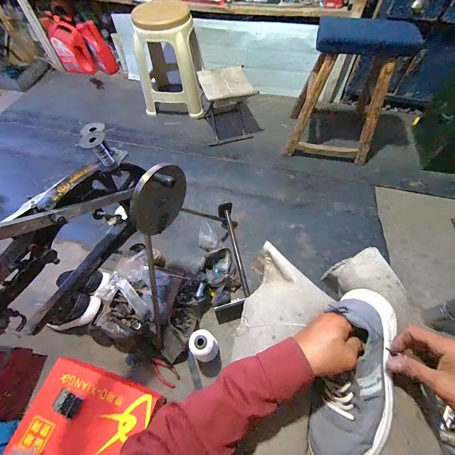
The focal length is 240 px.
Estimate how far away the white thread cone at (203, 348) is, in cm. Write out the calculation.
Opposite edges: (203, 329), (203, 362)
Real size ~ 9.6 cm
Size in the image = 362 - 329 = 33 px
Depth = focal length * real size / size in the image = 240 * 9.6 / 33 = 69.8 cm
